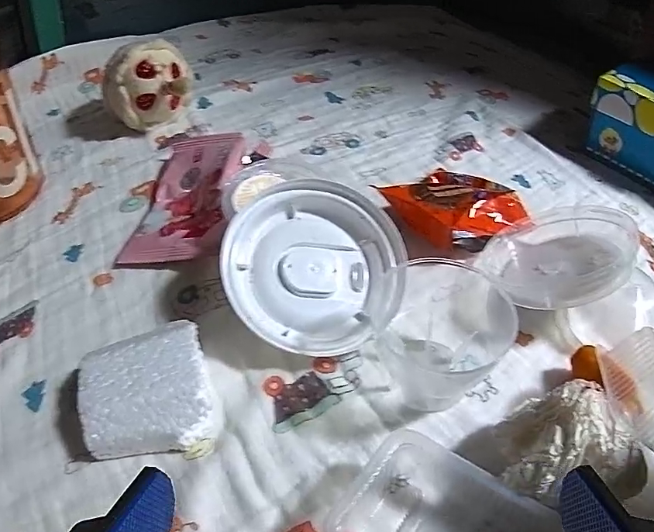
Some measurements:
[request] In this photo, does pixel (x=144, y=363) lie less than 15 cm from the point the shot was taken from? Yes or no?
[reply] No
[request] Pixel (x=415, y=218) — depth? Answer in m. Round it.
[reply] 0.28
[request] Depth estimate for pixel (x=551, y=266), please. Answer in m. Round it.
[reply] 0.26
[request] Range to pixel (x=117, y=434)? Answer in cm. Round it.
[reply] 19
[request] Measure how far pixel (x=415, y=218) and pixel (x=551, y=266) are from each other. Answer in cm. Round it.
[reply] 9
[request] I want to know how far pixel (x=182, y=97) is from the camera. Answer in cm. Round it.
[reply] 42
